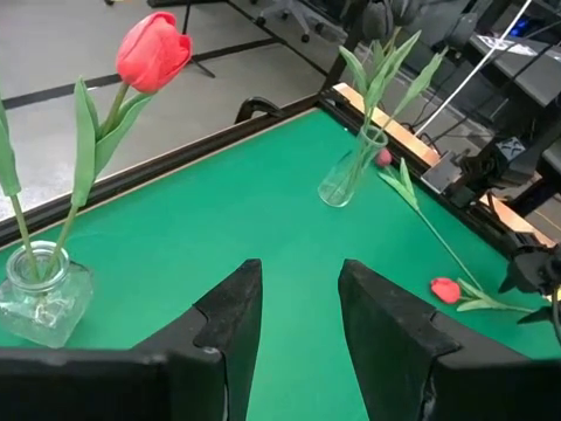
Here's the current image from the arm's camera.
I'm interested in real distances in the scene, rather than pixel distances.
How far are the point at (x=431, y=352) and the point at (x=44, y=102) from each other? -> ~2.101 m
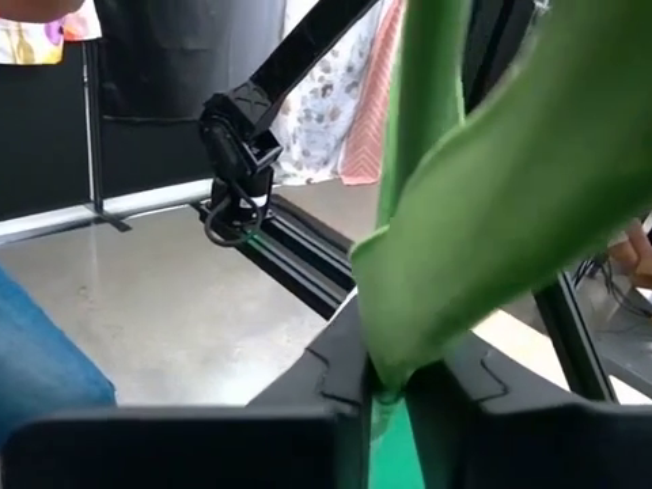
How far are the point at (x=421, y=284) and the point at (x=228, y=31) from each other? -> ~2.316 m
